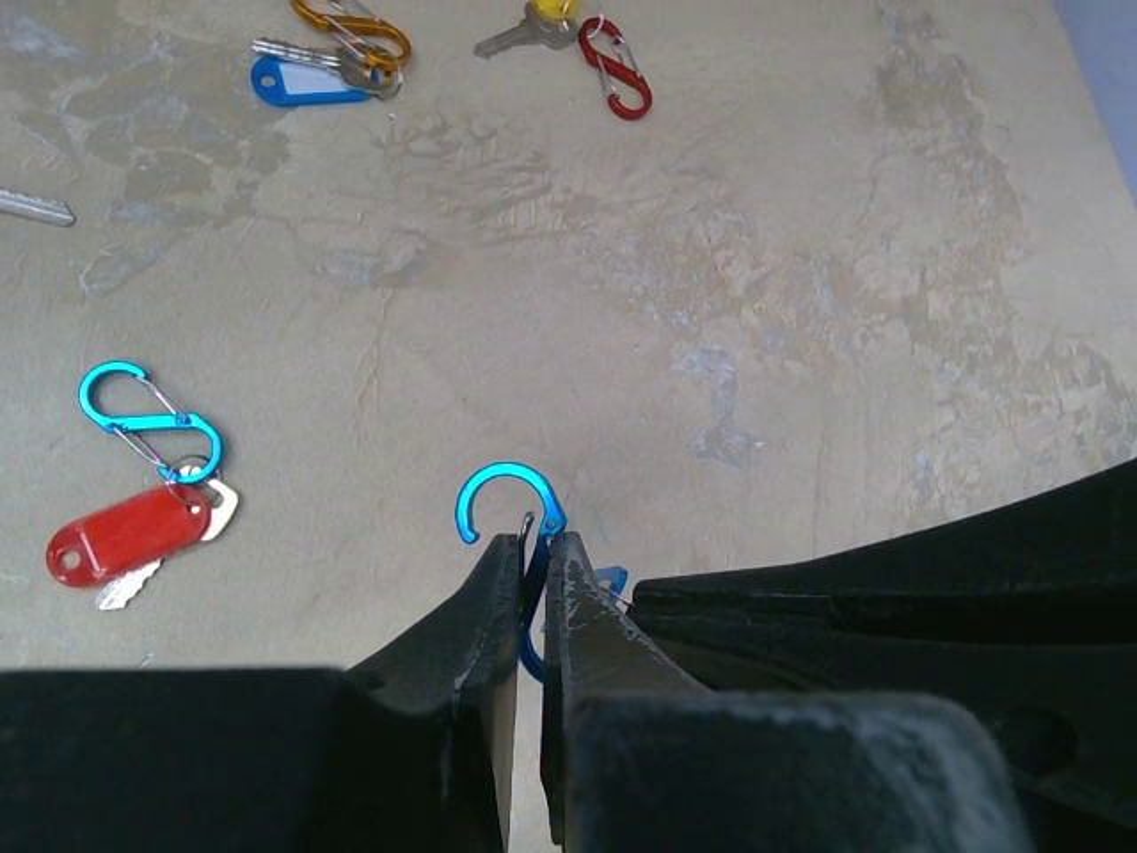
If you swept your eyes down from the top edge of the picture, which of the red clip at <622, 66> or the blue clip at <125, 425> would you come to first?
the red clip
Compared with the right side of the image, does the left side show less or more of the red-tagged key at <164, 519>?
more
If a robot used the blue clip at <125, 425>'s position as its estimate of where the red clip at <622, 66> is, which way would that estimate be off in the image, right or left?
left
If a plate must go to the left of both the blue clip at <125, 425> and the red clip at <622, 66> in the image, which one must it go beside, the blue clip at <125, 425> or the red clip at <622, 66>?
the blue clip
Which border of the frame, right or left, lies nearest the red-tagged key at <164, 519>?
left
